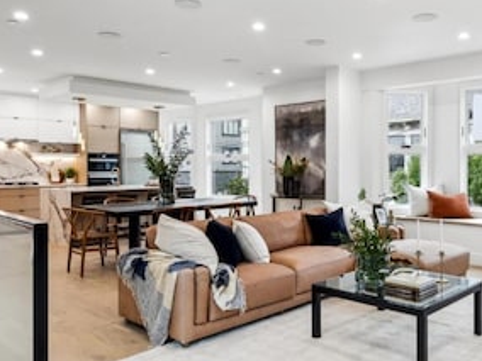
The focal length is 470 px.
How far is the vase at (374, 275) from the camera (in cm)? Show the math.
Endpoints: (372, 255), (372, 291)
True size ~ 26.2 cm
Size in the image = 291 - 255 = 36 px
Distance from the camera = focal length * true size / size in the image = 470 * 26.2 / 36 = 342.1 cm
